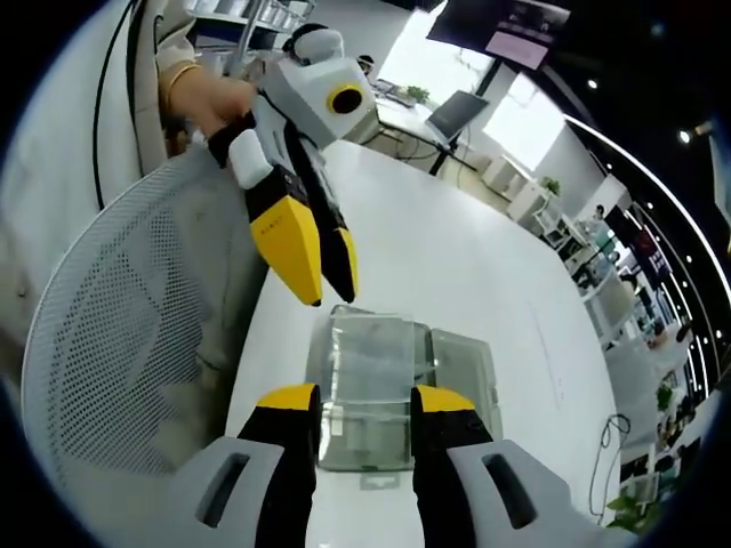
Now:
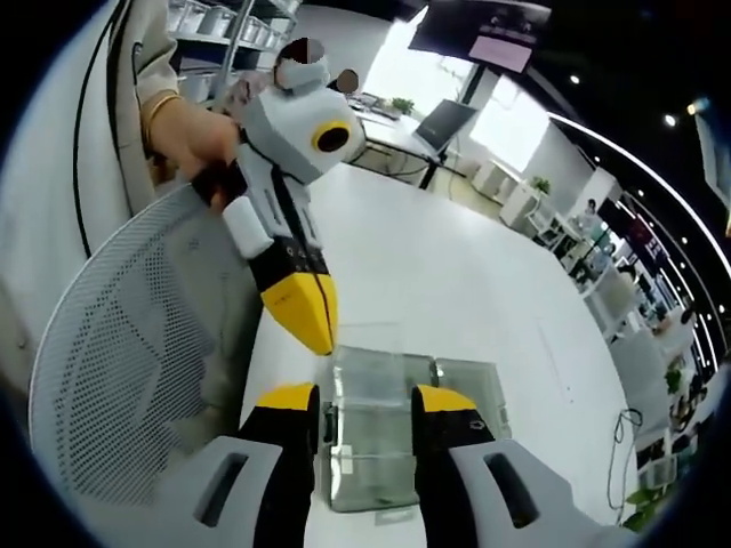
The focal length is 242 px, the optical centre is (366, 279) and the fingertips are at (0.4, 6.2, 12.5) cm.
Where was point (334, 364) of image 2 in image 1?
[332, 325]
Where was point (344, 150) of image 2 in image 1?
[357, 113]
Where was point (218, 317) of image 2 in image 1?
[221, 286]
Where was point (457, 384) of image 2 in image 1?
[451, 361]
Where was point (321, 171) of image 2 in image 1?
[335, 135]
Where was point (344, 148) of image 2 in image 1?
[357, 112]
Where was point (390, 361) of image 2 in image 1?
[386, 325]
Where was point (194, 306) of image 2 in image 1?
[196, 270]
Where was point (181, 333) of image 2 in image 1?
[181, 296]
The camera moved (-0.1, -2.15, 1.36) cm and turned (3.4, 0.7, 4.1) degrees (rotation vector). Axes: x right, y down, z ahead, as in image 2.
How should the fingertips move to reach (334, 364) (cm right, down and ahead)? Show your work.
In image 1: (332, 325)
Lens distortion: too large to triangulate
Estimated depth ≈ 21.5 cm
Right of the camera ≈ -3.1 cm
Down from the camera ≈ 8.0 cm
Offset = (right, down, depth) − fingertips = (-3.1, 8.0, 21.5) − (0.4, 6.2, 12.5) = (-3.5, 1.8, 9.0) cm
Is that point where the fingertips would close? no
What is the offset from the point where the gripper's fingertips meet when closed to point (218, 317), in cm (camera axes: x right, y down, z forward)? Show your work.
In image 1: (221, 286)
Lens distortion: too large to triangulate
Estimated depth ≈ 22.6 cm
Right of the camera ≈ -16.1 cm
Down from the camera ≈ 4.2 cm
Offset = (right, down, depth) − fingertips = (-16.1, 4.2, 22.6) − (0.4, 6.2, 12.5) = (-16.5, -2.0, 10.1) cm
Is that point where the fingertips would close? no
